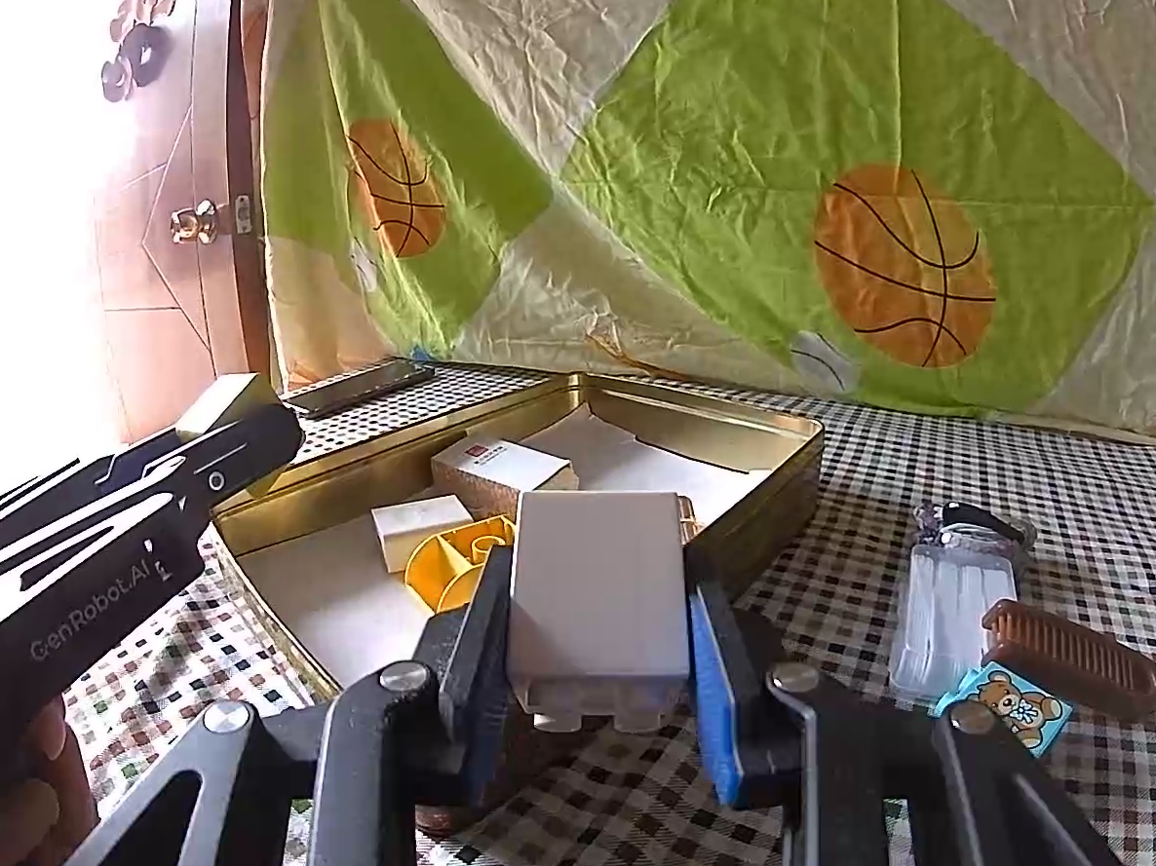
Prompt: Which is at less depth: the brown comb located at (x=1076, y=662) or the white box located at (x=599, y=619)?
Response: The white box

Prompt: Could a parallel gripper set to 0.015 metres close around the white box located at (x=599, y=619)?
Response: No

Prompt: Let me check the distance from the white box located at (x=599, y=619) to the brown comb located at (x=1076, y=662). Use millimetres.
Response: 191 millimetres

